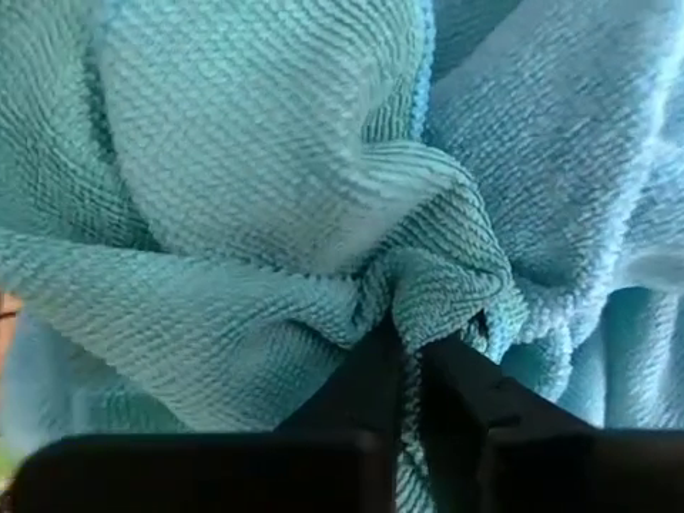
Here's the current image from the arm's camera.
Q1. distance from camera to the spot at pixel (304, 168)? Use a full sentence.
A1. The distance from the camera to the spot at pixel (304, 168) is 9.4 cm.

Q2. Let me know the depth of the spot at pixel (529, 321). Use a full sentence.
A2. Measured from the camera, the spot at pixel (529, 321) is 10.3 cm away.

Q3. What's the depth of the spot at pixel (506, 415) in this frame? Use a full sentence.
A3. The spot at pixel (506, 415) lies at roughly 6.1 cm from the camera.

